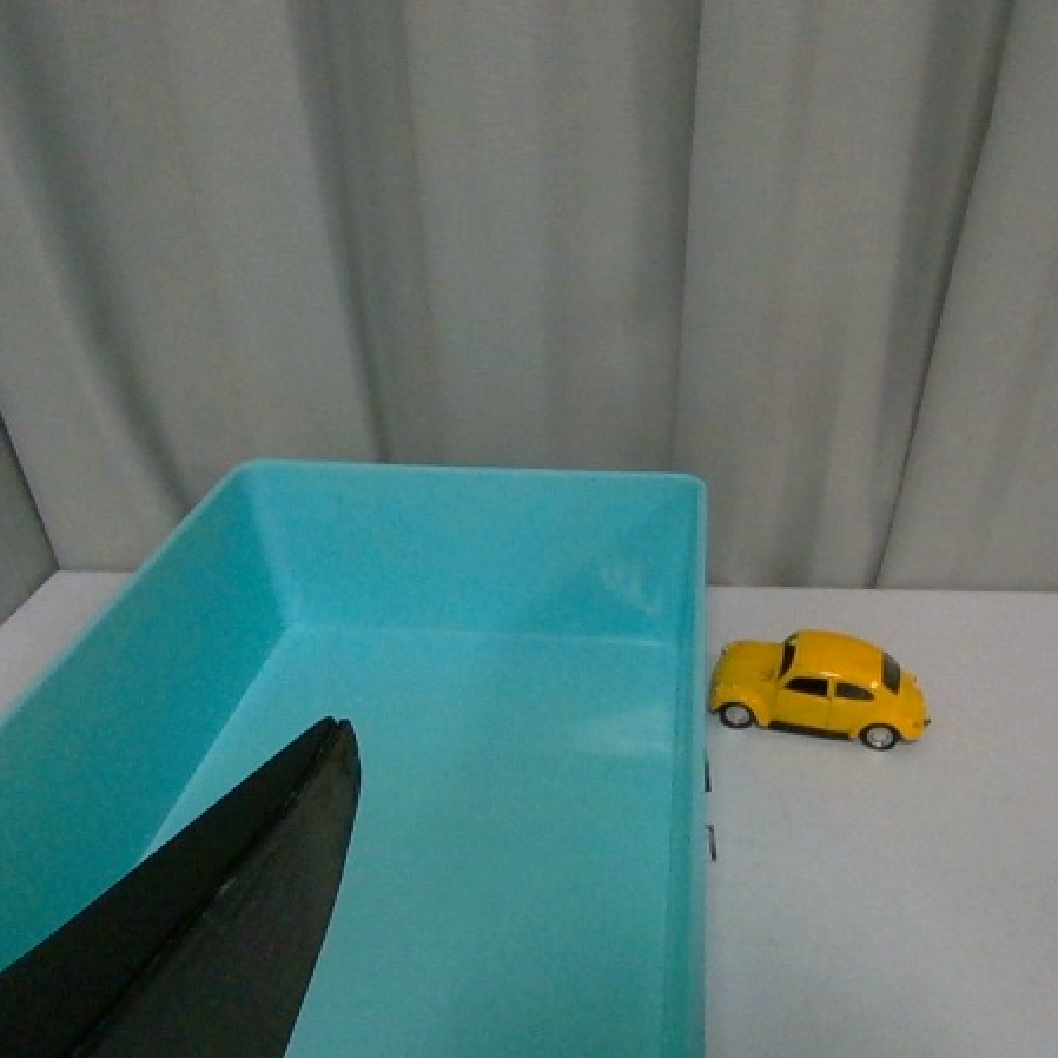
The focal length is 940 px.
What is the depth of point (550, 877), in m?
0.388
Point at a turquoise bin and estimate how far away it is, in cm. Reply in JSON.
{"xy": [557, 971], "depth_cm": 35.3}
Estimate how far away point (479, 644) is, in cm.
51.3
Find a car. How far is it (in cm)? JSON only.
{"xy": [830, 684], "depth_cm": 44.4}
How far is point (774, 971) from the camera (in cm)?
36.0
